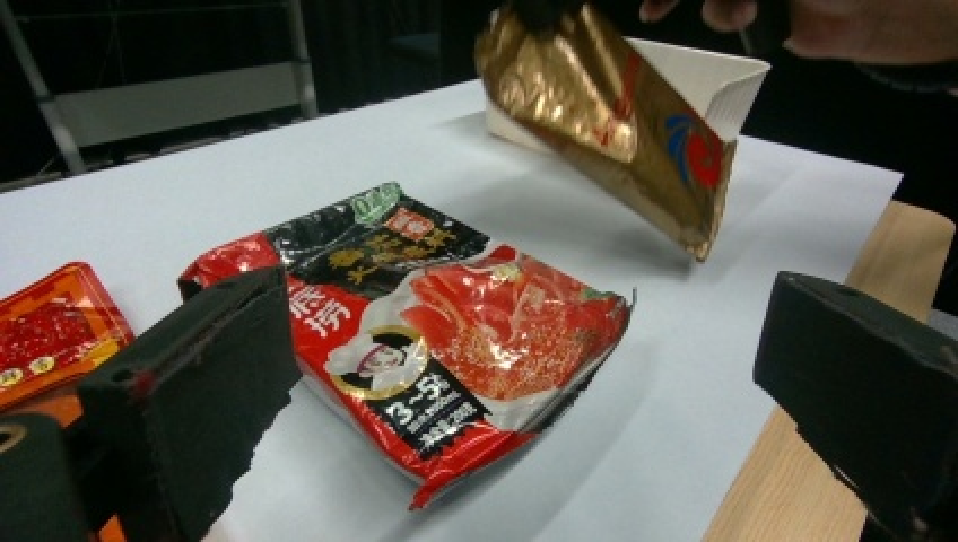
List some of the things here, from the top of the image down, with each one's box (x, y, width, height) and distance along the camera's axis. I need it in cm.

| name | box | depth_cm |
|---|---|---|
| gray metal chair | [0, 0, 319, 174] | 146.7 |
| white box | [486, 38, 284, 113] | 36.5 |
| red food packet | [181, 183, 449, 325] | 20.5 |
| red food packet | [0, 262, 133, 163] | 23.8 |

